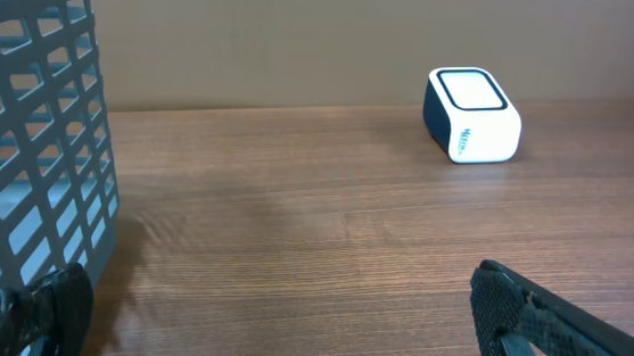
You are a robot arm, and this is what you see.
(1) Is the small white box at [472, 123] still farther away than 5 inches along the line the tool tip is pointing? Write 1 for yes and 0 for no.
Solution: 1
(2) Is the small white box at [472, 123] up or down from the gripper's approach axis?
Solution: Shift down.
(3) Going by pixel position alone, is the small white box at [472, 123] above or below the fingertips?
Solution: In the picture, the small white box at [472, 123] is above the fingertips.
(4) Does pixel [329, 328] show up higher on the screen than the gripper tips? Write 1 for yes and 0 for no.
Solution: 0.
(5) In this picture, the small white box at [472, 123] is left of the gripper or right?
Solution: Pretty sure it's right.
